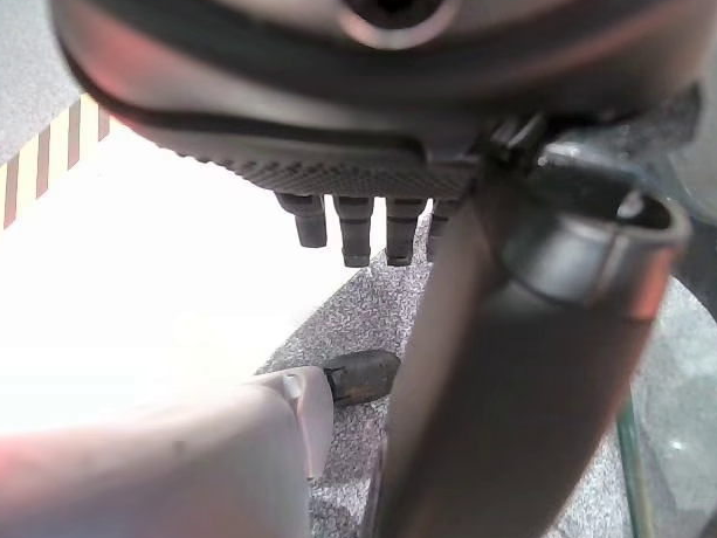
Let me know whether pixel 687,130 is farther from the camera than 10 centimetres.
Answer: No
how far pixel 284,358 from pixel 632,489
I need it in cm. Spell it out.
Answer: Fifty-four centimetres
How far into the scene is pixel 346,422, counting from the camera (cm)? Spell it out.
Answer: Forty-nine centimetres
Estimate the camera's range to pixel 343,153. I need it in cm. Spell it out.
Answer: Seven centimetres
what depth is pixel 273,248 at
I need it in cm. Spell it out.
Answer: Fifty-four centimetres
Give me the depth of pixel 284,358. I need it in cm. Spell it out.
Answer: Fifty centimetres
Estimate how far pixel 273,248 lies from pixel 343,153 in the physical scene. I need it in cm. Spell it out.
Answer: Forty-nine centimetres
